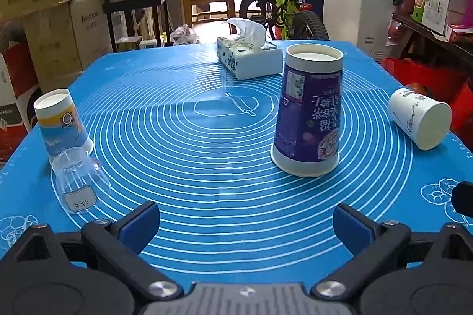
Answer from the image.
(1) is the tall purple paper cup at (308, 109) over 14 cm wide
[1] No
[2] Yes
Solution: 1
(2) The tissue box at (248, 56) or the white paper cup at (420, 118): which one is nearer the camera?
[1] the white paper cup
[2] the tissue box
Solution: 1
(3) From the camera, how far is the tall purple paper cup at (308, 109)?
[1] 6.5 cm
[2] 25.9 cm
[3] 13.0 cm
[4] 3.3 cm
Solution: 2
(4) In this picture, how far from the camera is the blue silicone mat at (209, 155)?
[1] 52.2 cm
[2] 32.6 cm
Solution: 2
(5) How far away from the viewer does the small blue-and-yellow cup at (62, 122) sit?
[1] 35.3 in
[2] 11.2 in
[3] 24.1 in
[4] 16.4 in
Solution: 2
